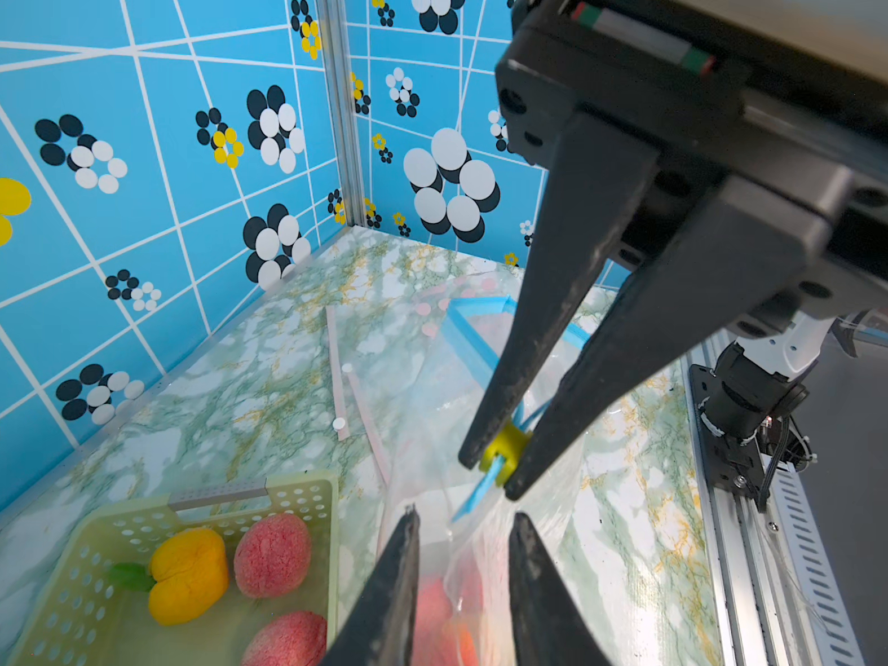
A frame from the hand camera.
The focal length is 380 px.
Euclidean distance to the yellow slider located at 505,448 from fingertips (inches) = 0.9
